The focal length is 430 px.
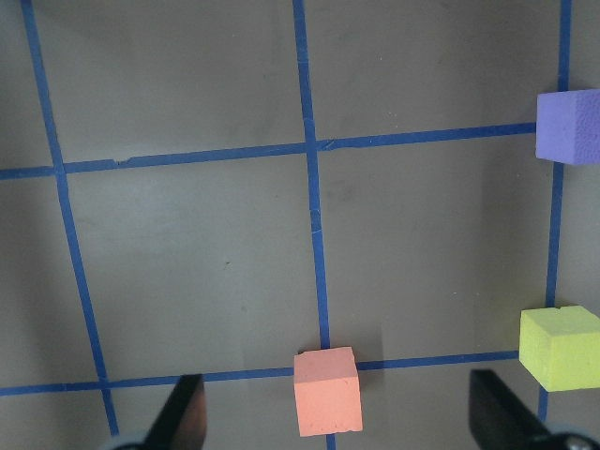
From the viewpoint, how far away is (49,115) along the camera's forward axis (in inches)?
15.99

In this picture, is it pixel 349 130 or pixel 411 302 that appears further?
pixel 411 302

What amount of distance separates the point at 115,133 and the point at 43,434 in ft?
1.18

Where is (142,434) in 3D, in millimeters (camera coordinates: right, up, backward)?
(-187, -243, -494)

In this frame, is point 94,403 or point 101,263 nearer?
point 101,263

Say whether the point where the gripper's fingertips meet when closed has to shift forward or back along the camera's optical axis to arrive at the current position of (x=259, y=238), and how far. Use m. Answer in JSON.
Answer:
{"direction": "forward", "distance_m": 0.278}

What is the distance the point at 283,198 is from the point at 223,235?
0.07 m

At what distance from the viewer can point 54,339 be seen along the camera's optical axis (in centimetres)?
46.3

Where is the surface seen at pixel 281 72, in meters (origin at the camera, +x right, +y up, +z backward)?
(-0.022, 0.138, -0.399)

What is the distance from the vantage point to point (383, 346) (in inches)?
18.38

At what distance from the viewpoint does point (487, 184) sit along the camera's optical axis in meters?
0.42

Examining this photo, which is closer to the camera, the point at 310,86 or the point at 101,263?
the point at 310,86

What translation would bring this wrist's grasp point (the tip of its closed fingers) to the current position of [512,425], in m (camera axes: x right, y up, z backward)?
(0.044, 0.006, 0.045)

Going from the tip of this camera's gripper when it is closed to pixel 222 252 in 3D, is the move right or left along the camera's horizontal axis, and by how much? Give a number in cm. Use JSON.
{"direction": "left", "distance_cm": 9.5}

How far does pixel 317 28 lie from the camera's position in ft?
1.28

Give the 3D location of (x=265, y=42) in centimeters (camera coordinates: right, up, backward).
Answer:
(-3.6, 16.3, -39.2)

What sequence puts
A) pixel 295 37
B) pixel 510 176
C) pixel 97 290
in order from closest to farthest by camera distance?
pixel 295 37
pixel 510 176
pixel 97 290

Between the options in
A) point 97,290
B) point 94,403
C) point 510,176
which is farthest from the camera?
point 94,403

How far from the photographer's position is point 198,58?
39.5cm

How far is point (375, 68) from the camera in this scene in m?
0.40

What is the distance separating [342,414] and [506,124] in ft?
1.04

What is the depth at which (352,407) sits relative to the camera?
1.359ft

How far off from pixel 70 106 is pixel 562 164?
18.64 inches

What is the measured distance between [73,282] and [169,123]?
0.20 metres

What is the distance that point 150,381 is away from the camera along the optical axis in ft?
1.56

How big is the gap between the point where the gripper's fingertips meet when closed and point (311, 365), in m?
0.29

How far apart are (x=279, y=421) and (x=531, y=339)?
28.3 centimetres
